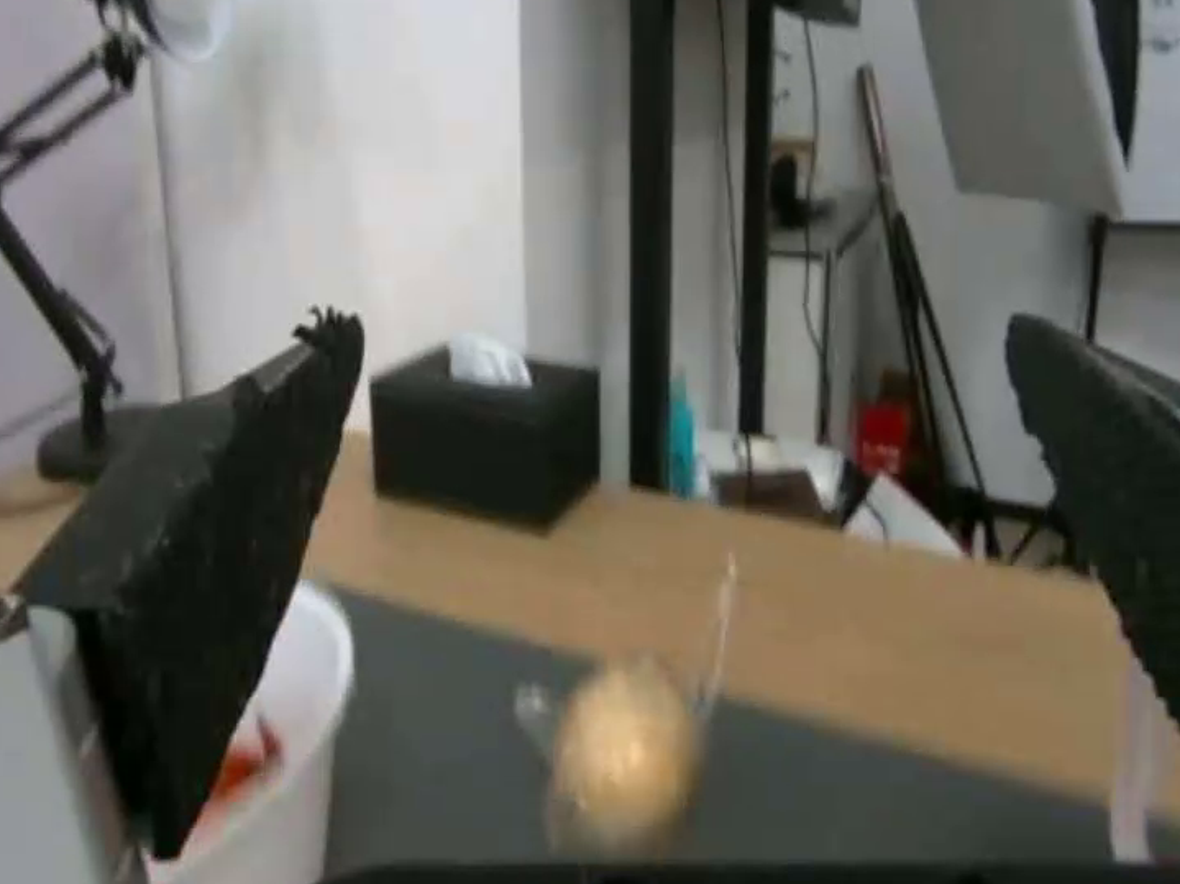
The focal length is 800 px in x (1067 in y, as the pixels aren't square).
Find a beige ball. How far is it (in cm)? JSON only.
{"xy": [627, 747], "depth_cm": 43.2}
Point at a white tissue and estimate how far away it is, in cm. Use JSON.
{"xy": [480, 361], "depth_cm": 81.4}
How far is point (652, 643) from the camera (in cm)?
60.6
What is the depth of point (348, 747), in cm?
50.5
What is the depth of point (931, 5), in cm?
176.3
